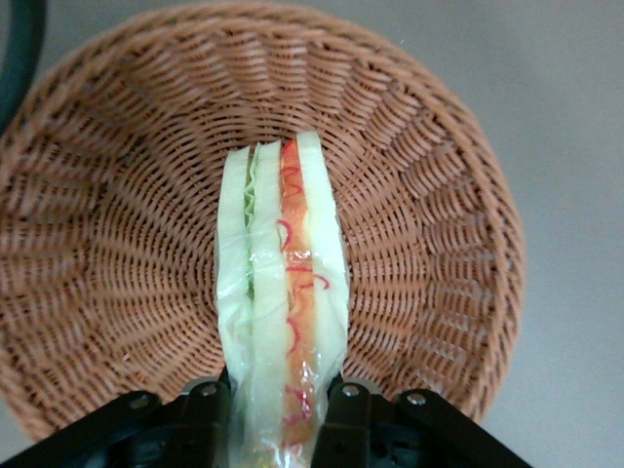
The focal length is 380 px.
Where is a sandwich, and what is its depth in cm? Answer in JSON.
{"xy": [282, 312], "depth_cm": 13.3}
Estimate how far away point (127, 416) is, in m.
0.103
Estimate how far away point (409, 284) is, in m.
0.239
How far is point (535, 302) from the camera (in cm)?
26.2
